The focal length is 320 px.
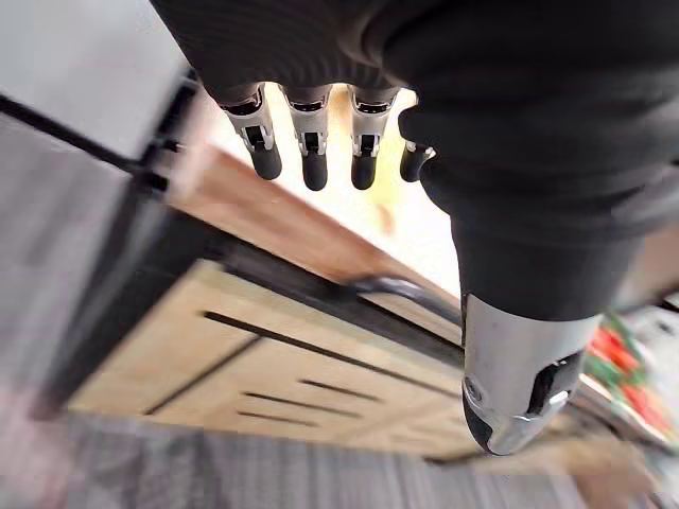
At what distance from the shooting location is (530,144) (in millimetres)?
51

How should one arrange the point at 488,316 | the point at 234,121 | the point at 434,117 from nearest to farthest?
the point at 434,117, the point at 488,316, the point at 234,121

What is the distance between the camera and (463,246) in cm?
7.8

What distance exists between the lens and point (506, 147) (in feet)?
0.18

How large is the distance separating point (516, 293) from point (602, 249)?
1.9cm

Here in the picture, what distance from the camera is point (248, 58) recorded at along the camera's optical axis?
0.07 meters

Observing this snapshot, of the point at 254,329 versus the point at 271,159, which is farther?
the point at 254,329

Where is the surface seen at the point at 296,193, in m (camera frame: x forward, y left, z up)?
(0.237, 0.039, 0.052)

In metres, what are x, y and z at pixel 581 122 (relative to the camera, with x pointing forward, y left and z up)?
(0.046, -0.033, 0.020)

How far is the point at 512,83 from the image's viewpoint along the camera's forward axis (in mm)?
47

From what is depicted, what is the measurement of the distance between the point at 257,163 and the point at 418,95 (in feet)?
0.35

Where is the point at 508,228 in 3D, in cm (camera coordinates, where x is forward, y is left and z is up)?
(6.5, -3.3, 0.7)

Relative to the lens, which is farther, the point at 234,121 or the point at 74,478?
the point at 74,478

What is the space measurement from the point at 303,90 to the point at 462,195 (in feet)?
0.24

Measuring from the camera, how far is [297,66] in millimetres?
75

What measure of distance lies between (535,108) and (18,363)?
907mm

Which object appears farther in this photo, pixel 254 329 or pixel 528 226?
pixel 254 329

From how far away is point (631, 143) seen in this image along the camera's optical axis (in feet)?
0.15

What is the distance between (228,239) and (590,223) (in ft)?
0.84

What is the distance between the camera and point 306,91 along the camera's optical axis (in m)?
0.11

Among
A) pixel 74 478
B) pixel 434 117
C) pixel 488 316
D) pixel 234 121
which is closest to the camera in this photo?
pixel 434 117

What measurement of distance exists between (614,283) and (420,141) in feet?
0.17

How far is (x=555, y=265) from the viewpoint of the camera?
0.07m
